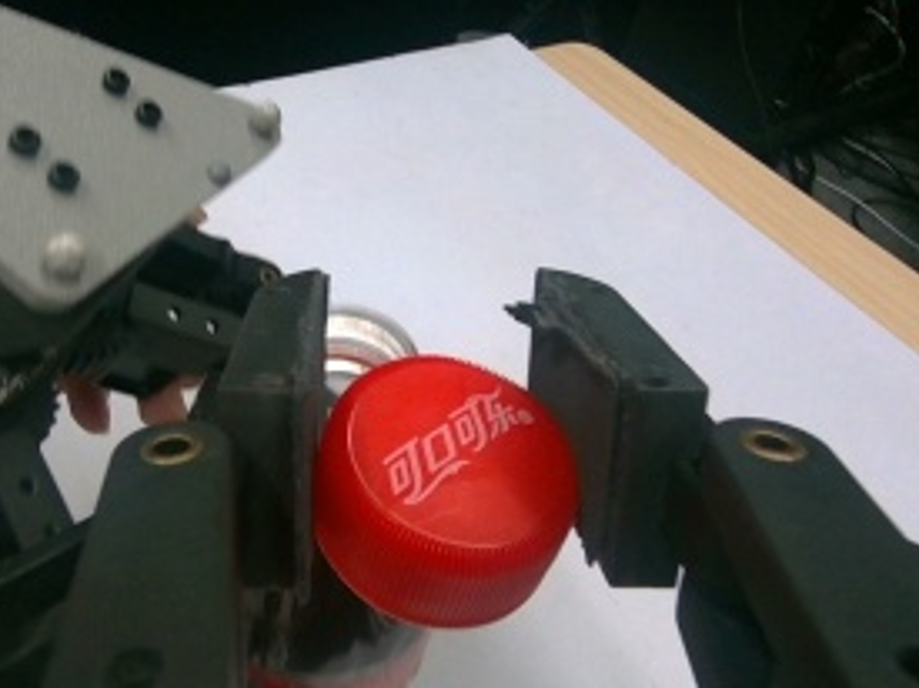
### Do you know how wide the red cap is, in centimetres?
2.8 cm

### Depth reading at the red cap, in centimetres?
8.0 cm

